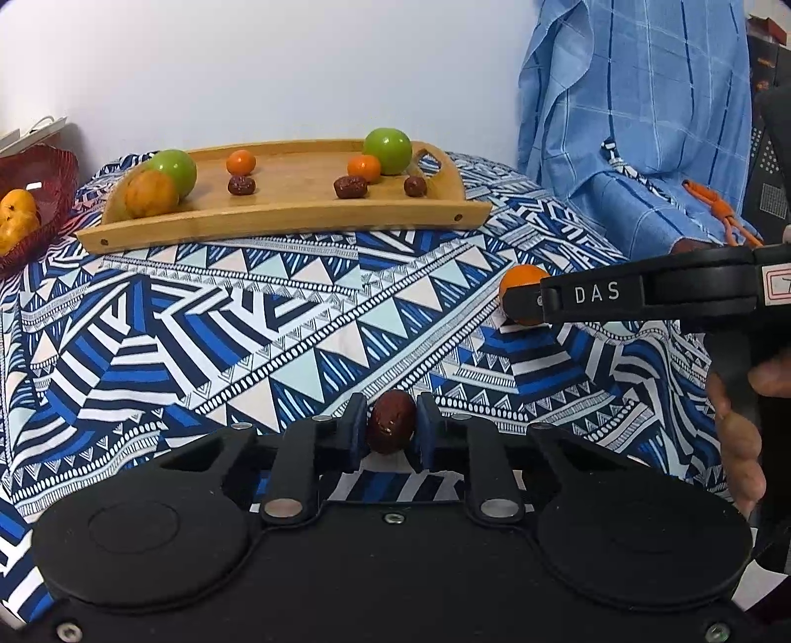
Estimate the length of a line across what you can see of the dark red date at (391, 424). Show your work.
Real size ≈ 2.6 cm
Endpoints: (386, 454), (398, 390)
Apparent size = √((398 − 386)² + (454 − 390)²) = 65 px
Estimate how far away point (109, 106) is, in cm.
47.2
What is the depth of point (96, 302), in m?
0.21
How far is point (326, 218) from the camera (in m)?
0.29
